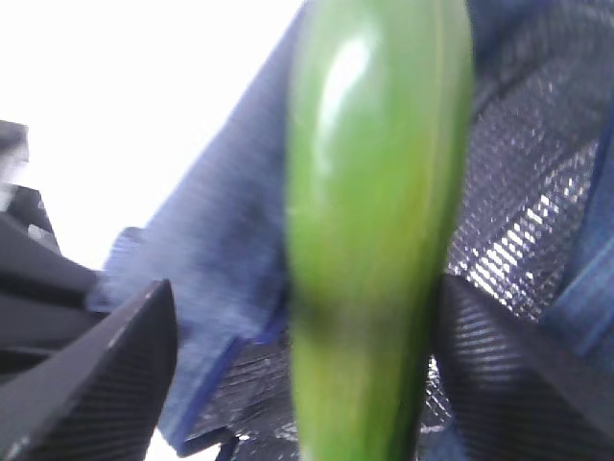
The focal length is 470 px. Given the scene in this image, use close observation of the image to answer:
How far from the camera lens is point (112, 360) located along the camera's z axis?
0.275 feet

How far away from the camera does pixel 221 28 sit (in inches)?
17.06

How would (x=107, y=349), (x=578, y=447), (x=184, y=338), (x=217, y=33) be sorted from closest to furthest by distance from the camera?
(x=578, y=447) → (x=107, y=349) → (x=184, y=338) → (x=217, y=33)

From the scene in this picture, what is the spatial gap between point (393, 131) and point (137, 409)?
7.8 cm

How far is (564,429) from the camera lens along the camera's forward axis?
0.066 metres

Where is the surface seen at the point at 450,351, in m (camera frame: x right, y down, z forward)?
(0.033, 0.032, 0.110)

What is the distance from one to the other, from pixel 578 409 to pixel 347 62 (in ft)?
0.242

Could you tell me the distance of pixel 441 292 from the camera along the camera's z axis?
115 millimetres

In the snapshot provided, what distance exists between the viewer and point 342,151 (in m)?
0.103

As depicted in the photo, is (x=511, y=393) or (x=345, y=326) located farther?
(x=345, y=326)

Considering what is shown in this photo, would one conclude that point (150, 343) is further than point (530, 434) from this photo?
Yes

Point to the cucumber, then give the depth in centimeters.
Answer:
(375, 221), 10.4 centimeters

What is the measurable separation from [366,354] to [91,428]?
60 mm

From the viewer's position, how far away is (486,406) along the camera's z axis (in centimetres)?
9.3

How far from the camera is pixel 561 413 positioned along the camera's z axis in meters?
0.067

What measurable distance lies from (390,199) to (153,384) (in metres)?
0.066

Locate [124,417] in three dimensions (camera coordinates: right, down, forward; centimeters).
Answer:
(-3.5, 3.8, 8.9)

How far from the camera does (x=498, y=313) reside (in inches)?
3.82
